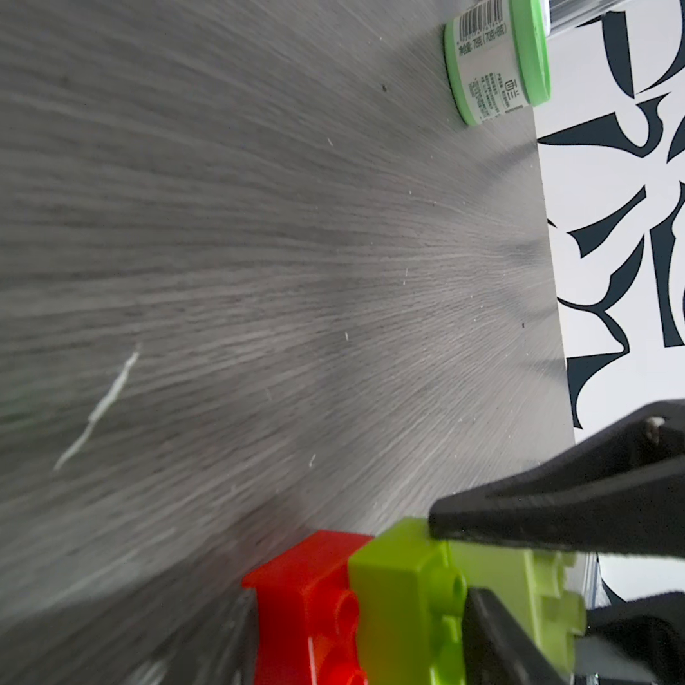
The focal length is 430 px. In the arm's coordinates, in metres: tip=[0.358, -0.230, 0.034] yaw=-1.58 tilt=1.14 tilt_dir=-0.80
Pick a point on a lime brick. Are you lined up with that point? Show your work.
Lime brick: pixel (409, 636)
Going straight down, the gripper lands at: (346, 618)
Gap right in the picture ~ 0.002 m
Gap up in the picture ~ -0.002 m
Picture right, in the arm's axes = (cos(yaw), sin(yaw)) = (cos(-1.58), sin(-1.58)) = (-0.009, -1.000)
Picture up, in the arm's axes = (-sin(yaw), cos(yaw)) = (1.000, -0.009)
Move = gap right * picture right + gap up * picture up = 0.002 * (-0.009, -1.000) + (-0.002) * (1.000, -0.009) = (-0.002, -0.002) m
Goal = tip + move = (0.358, -0.230) + (-0.002, -0.002) = (0.356, -0.232) m
Distance to move = sqrt((-0.002)**2 + (-0.002)**2) = 0.003 m
Lined up (within 0.02 m)? 0.003 < 0.02, so yes
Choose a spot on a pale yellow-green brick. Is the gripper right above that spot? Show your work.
Pale yellow-green brick: pixel (533, 588)
Going straight down, the gripper lands at: (346, 618)
Gap right in the picture ~ 0.017 m
Gap up in the picture ~ 0.006 m
Picture right, in the arm's axes = (cos(yaw), sin(yaw)) = (cos(-1.58), sin(-1.58)) = (-0.009, -1.000)
Picture up, in the arm's axes = (-sin(yaw), cos(yaw)) = (1.000, -0.009)
Move = gap right * picture right + gap up * picture up = 0.017 * (-0.009, -1.000) + 0.006 * (1.000, -0.009) = (0.006, -0.017) m
Goal = tip + move = (0.358, -0.230) + (0.006, -0.017) = (0.364, -0.247) m
Distance to move = sqrt(0.006**2 + (-0.017)**2) = 0.018 m
Lined up (within 0.02 m)? 0.018 < 0.02, so yes
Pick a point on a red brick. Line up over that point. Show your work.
Red brick: pixel (308, 656)
Going straight down, the gripper lands at: (346, 618)
Gap right in the picture ~ -0.012 m
Gap up in the picture ~ -0.004 m
Picture right, in the arm's axes = (cos(yaw), sin(yaw)) = (cos(-1.58), sin(-1.58)) = (-0.009, -1.000)
Picture up, in the arm's axes = (-sin(yaw), cos(yaw)) = (1.000, -0.009)
Move = gap right * picture right + gap up * picture up = -0.012 * (-0.009, -1.000) + (-0.004) * (1.000, -0.009) = (-0.004, 0.012) m
Goal = tip + move = (0.358, -0.230) + (-0.004, 0.012) = (0.354, -0.218) m
Distance to move = sqrt((-0.004)**2 + 0.012**2) = 0.013 m
Lined up already (within 0.02 m)? 0.013 < 0.02, so yes
